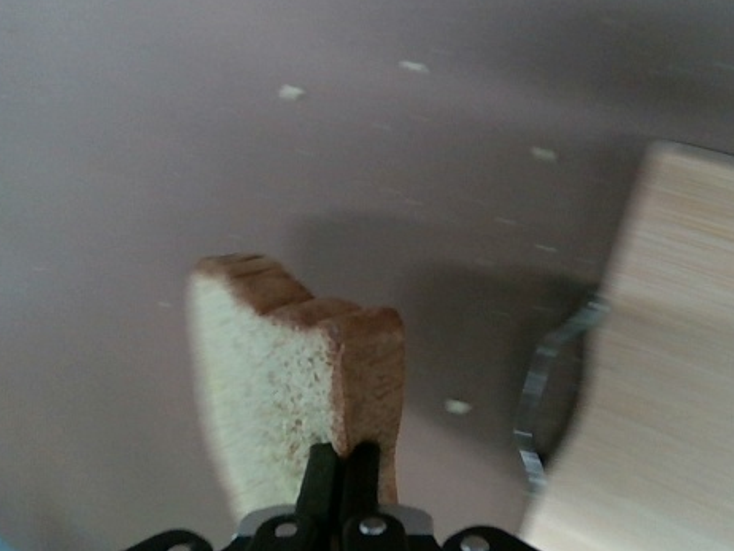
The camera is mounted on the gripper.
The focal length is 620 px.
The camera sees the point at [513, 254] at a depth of twenty-six centimetres.
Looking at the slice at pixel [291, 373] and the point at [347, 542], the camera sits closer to the point at [347, 542].
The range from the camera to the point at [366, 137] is twenty-eight centimetres.
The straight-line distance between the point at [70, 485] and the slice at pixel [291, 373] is fifty-seven centimetres.
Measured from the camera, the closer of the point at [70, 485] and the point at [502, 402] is the point at [502, 402].
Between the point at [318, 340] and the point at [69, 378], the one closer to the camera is the point at [318, 340].
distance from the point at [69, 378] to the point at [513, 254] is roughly forty-three centimetres
